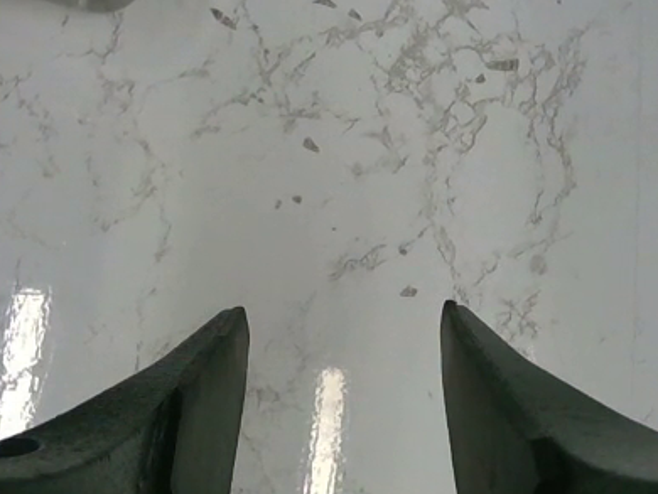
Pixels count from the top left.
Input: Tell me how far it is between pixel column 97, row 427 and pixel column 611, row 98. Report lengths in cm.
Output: 45.8 cm.
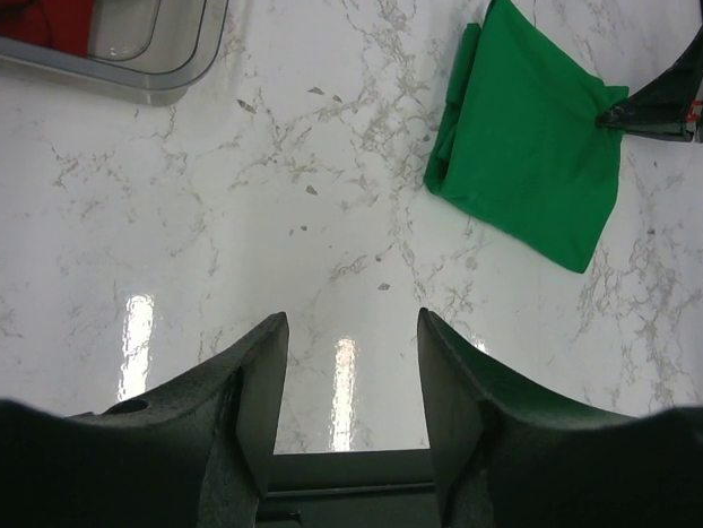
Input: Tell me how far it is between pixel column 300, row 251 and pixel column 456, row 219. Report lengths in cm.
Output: 15.4 cm.
